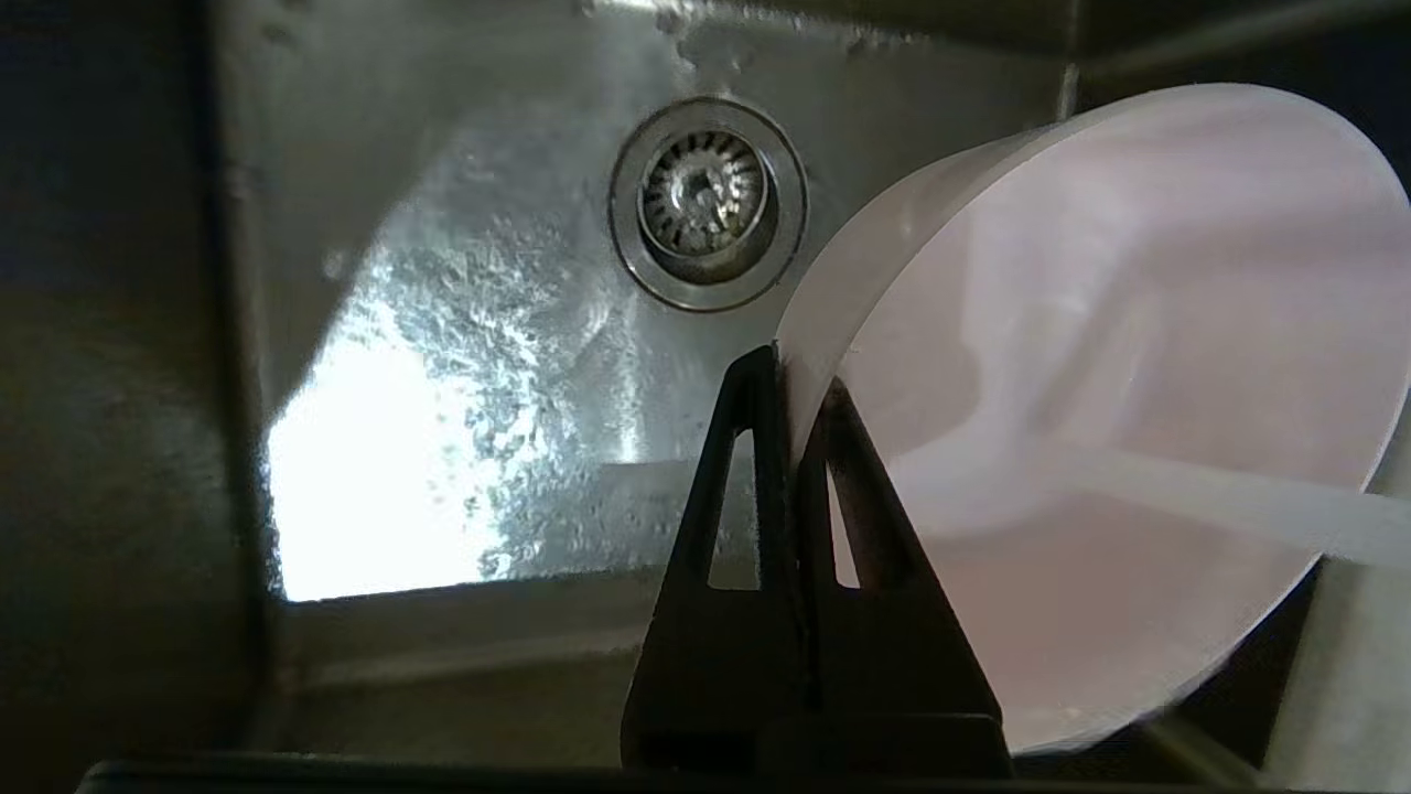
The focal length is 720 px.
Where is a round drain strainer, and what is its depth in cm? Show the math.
Location: (708, 180)
Edge pixels: (707, 99), (707, 310)
Size in the image = 310 - 99 = 211 px
Actual size ≈ 11.7 cm
Distance = focal length · actual size / size in the image = 720 · 11.7 / 211 = 39.9 cm
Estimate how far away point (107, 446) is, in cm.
22.9
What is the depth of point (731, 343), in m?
0.443
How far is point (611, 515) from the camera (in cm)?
44.7
